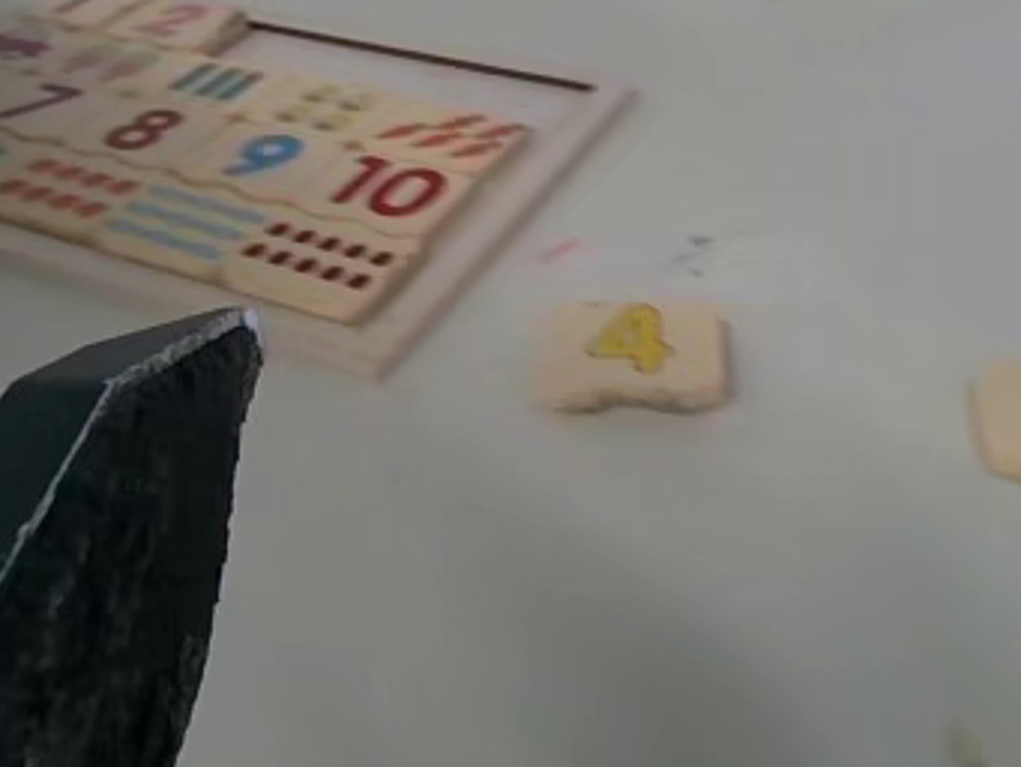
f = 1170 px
**Is the 2 cm finger gap wide enough to fit the tile?
A: No
B: Yes**
A

**To be placed on the tile, does the pale wooden puzzle board near (x=567, y=112) have to go down or up in the frame?
A: down
B: up**
A

